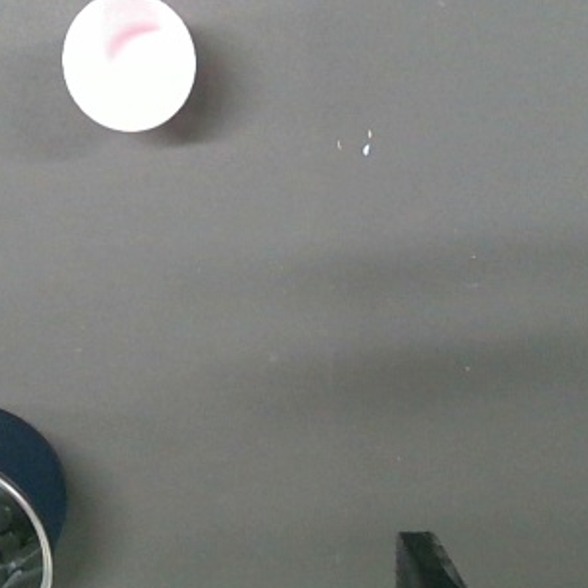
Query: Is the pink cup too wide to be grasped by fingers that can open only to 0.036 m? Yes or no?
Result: Yes.
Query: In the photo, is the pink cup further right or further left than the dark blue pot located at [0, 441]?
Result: Right.
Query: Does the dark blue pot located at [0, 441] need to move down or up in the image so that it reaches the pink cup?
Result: Up.
